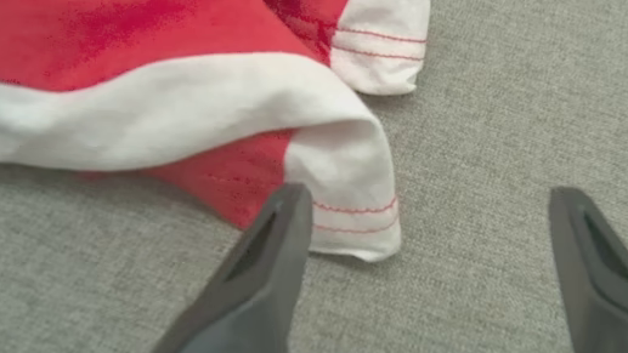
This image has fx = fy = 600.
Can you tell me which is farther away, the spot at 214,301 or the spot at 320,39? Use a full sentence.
Comparing the spot at 320,39 and the spot at 214,301, the more distant object is the spot at 320,39.

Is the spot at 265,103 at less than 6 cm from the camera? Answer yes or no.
No

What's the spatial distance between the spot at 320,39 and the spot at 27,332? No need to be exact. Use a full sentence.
In the real scene, the spot at 320,39 and the spot at 27,332 are separated by 10 cm, point to point.

